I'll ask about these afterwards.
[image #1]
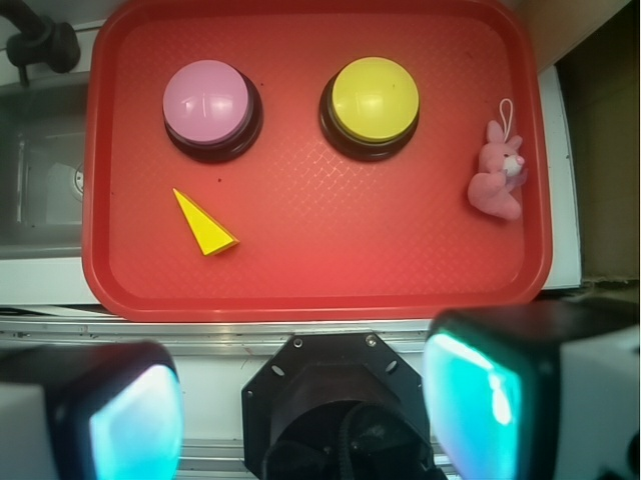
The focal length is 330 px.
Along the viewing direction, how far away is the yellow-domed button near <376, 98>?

269 millimetres

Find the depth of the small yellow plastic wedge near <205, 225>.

285 millimetres

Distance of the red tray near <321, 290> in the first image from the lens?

297 millimetres

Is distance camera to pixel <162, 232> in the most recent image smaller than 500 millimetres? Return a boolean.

true

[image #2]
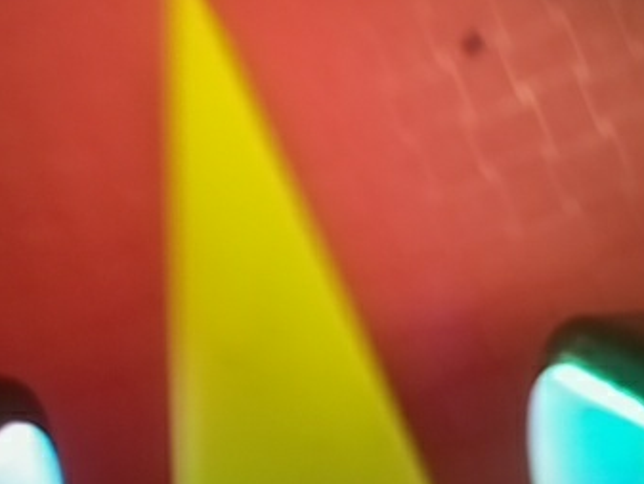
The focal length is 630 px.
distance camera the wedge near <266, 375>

90 millimetres

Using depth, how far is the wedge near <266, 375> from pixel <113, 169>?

37 millimetres

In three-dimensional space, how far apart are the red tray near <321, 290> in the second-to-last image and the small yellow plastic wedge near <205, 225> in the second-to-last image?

116 millimetres

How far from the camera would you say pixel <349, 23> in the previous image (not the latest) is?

311 millimetres

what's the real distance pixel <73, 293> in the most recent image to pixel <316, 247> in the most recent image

36 millimetres

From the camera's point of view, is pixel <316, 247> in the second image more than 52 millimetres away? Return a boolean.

true

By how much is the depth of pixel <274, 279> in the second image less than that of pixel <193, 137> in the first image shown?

184 millimetres

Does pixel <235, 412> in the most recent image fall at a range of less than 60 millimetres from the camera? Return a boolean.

false

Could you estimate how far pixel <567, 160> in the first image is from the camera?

317 millimetres

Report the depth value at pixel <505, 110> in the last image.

90 millimetres

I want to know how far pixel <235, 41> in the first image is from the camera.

308 millimetres

